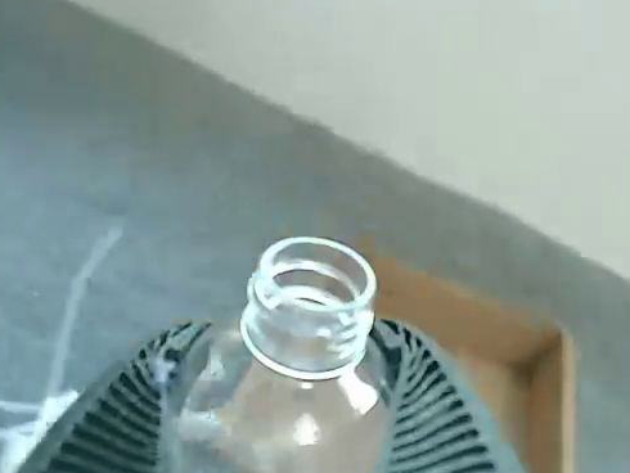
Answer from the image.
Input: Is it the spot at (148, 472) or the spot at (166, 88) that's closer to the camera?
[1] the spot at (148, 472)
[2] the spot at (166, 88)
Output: 1
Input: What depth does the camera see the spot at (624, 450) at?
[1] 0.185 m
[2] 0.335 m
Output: 2
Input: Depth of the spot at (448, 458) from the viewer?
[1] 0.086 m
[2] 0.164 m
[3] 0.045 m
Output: 1
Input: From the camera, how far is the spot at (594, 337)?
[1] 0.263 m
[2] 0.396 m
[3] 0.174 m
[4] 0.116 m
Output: 2
